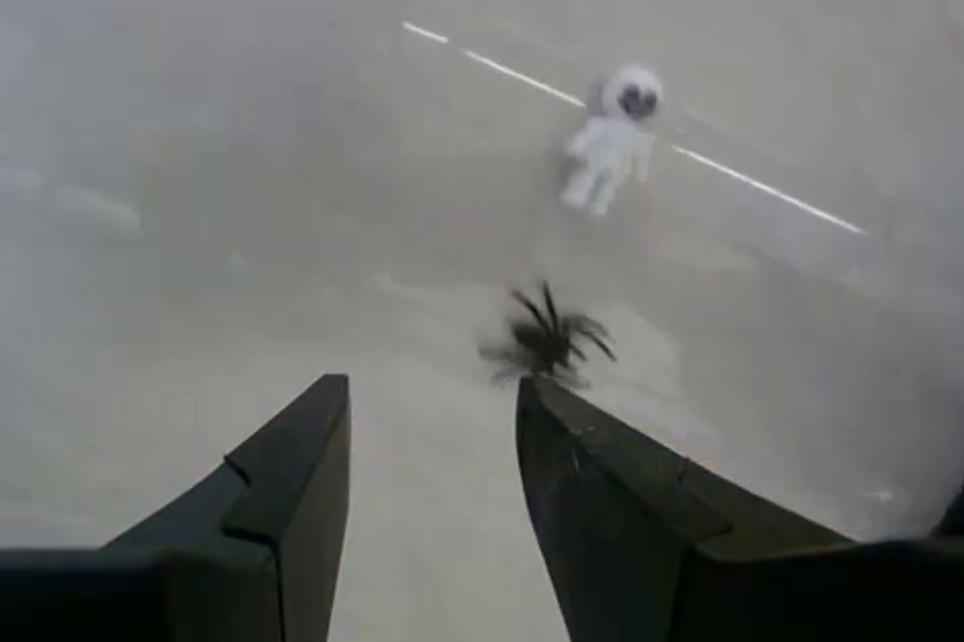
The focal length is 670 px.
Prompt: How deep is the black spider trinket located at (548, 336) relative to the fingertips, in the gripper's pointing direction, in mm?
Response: Approximately 72 mm.

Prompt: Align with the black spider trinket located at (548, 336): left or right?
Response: I'd say right.

